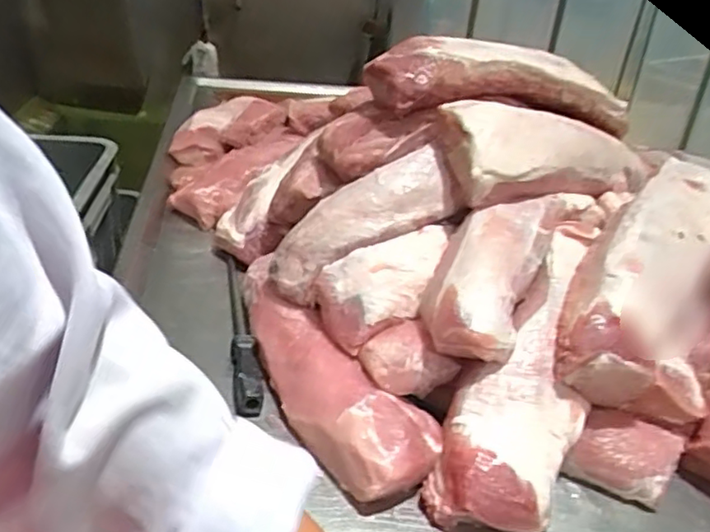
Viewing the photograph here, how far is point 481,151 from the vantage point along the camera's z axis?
0.808 meters

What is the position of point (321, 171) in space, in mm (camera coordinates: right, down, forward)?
(-49, -140, 935)

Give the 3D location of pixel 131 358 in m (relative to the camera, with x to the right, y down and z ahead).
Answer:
(-0.119, 0.049, 0.335)

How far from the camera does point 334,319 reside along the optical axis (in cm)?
77.9

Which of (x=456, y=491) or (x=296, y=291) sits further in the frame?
(x=296, y=291)

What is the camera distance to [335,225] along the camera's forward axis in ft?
2.654

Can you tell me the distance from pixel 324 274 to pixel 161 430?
48.0 centimetres

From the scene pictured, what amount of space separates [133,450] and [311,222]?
1.734ft

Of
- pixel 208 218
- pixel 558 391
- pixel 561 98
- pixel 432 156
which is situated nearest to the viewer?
pixel 558 391

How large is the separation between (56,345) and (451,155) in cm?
63.2

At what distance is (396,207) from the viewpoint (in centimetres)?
81.7

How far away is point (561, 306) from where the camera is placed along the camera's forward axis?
750mm

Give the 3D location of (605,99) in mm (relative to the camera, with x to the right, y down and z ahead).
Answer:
(402, -267, 1013)

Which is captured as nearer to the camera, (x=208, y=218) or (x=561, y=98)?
(x=561, y=98)

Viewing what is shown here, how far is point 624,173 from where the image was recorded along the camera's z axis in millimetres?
997

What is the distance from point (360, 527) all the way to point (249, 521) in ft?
1.061

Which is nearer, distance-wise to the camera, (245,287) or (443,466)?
(443,466)

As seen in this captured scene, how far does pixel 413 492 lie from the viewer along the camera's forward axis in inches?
26.43

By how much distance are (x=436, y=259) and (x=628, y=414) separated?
0.944ft

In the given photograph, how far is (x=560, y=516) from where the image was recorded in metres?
0.657

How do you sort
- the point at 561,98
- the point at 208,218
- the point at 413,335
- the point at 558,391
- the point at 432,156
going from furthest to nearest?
the point at 208,218, the point at 561,98, the point at 432,156, the point at 413,335, the point at 558,391

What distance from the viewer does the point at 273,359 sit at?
787 mm

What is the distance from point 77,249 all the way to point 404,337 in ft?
1.679
